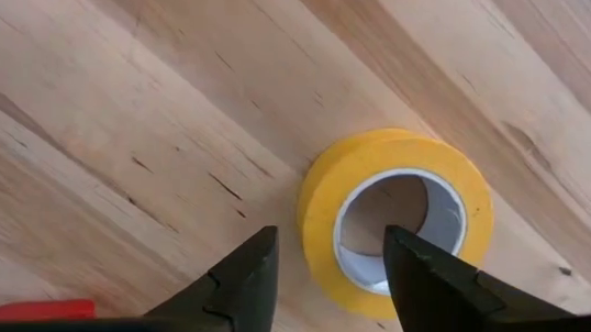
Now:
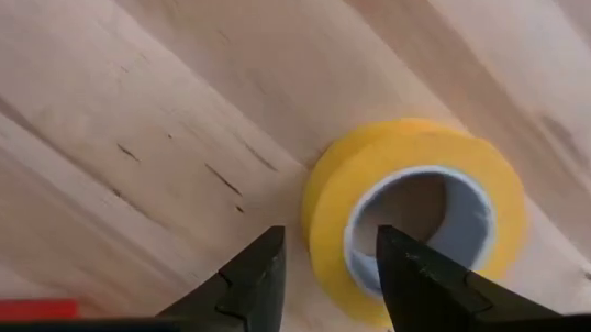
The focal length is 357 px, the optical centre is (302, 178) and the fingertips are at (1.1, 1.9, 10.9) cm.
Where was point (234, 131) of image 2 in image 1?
[234, 143]
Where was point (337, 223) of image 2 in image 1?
[327, 222]
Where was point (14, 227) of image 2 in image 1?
[37, 232]
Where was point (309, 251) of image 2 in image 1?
[303, 250]
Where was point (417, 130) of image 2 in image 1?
[396, 138]
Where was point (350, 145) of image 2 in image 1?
[338, 152]
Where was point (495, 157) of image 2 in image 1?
[464, 161]
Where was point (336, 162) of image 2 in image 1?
[326, 167]
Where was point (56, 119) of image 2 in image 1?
[78, 136]
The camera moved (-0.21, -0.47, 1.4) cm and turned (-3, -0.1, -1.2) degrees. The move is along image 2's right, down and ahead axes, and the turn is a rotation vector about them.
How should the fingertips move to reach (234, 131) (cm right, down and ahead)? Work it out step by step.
Match in image 1: (234, 143)
Lens distortion: small
With the camera's turn undone = (234, 143) rotated by (3, 0.1, 1.2) degrees = (235, 123)
Disparity in y = 123 - 131 = -8 px, too small to triangulate
Estimated depth ≈ 11.1 cm
Right of the camera = (x - centre x) * depth / focal length = (234 - 302) * 11.1 / 357 = -2.1 cm
Down from the camera = (y - centre y) * depth / focal length = (131 - 178) * 11.1 / 357 = -1.5 cm
From the fingertips = (right, down, depth) - fingertips = (-2.1, -1.5, 11.1) - (1.1, 1.9, 10.9) = (-3.2, -3.4, 0.2) cm
Between the fingers? no
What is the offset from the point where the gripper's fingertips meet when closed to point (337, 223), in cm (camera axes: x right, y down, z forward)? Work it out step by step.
Match in image 1: (327, 222)
Lens distortion: small
With the camera's turn undone = (327, 222) rotated by (3, 0.1, 1.2) degrees = (327, 204)
Disparity in y = 204 - 223 = -19 px
Pixels from centre = 204 - 178 = 26 px
Depth = (focal length * move down - pixels from centre * move ahead) / disparity = (357 * (-0.47) - 26 * 1.4) / (-19) = (-167.79 - 36.4) / (-19) = -204.19 / (-19) = 10.7 cm
Right of the camera = (x - centre x) * depth / focal length = (337 - 302) * 10.7 / 357 = 1.0 cm
Down from the camera = (y - centre y) * depth / focal length = (223 - 178) * 10.7 / 357 = 1.3 cm
From the fingertips = (right, down, depth) - fingertips = (1.0, 1.3, 10.7) - (1.1, 1.9, 10.9) = (-0.1, -0.6, -0.2) cm
Between the fingers? yes
